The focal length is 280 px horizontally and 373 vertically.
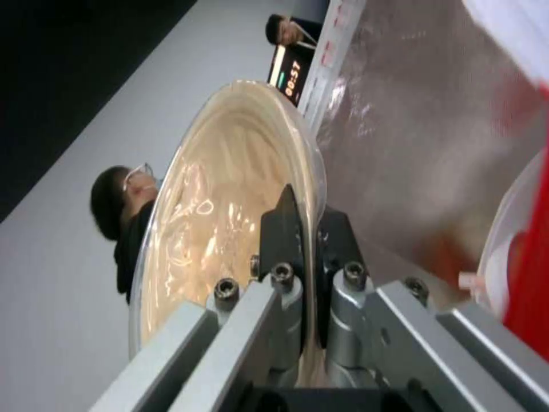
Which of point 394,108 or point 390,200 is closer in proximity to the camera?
point 394,108

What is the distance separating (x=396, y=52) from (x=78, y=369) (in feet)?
9.246

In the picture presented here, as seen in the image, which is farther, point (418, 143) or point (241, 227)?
point (418, 143)

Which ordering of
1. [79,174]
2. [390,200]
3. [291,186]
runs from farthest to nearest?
[79,174] → [390,200] → [291,186]

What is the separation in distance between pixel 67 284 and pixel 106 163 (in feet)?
3.463

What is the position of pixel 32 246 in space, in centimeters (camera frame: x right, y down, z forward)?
(-233.1, 28.0, 265.0)

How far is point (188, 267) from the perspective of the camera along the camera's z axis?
0.664ft

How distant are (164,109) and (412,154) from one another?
140.16 inches

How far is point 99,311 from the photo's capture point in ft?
7.967

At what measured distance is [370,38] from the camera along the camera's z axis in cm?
28.0

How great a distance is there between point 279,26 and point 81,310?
2.503 m

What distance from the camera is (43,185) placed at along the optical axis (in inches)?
115.77

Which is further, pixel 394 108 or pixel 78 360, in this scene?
pixel 78 360

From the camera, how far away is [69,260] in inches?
102.52

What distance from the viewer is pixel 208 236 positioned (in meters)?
0.203

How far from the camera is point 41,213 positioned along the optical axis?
2.797 metres

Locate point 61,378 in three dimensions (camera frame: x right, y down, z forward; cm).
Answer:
(-165.8, 99.6, 214.3)

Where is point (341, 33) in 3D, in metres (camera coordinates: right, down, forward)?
(0.069, -0.135, 0.285)

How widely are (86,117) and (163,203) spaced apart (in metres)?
3.967

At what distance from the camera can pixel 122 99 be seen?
3.506 m

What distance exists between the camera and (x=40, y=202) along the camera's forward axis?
285.3 cm

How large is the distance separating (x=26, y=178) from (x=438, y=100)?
385.2 cm

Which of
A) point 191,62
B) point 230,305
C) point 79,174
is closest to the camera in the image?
point 230,305
